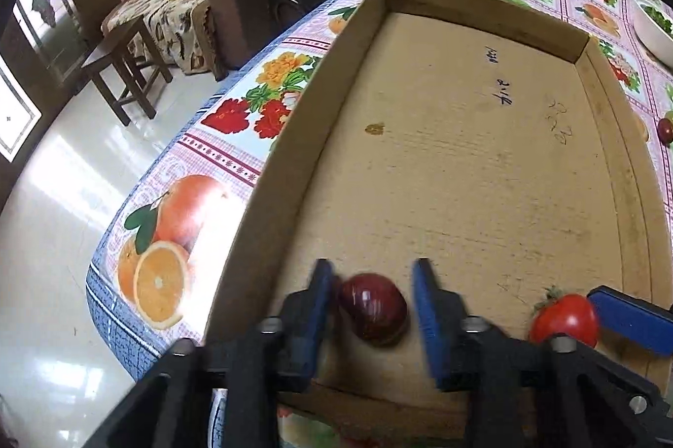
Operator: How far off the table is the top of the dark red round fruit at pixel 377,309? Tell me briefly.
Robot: It reaches 2.9 centimetres.
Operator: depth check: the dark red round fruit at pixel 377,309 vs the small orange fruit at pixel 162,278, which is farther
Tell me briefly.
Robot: Probably the small orange fruit.
